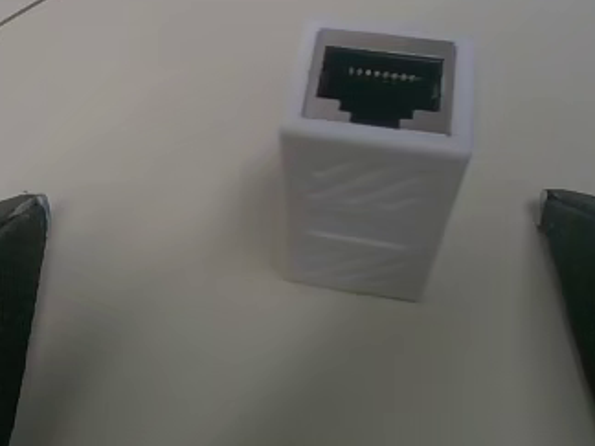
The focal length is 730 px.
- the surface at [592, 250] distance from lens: 3.6 in
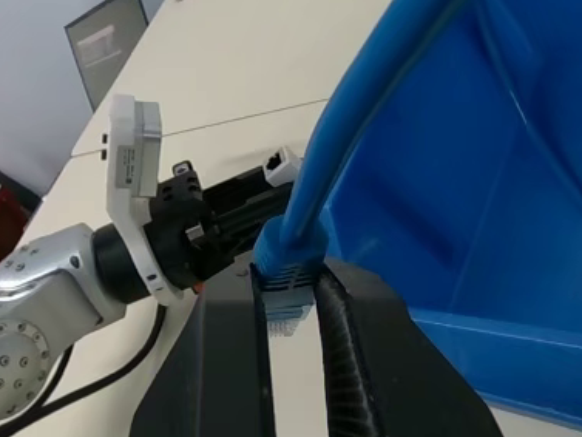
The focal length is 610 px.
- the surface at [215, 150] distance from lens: 18.7 in
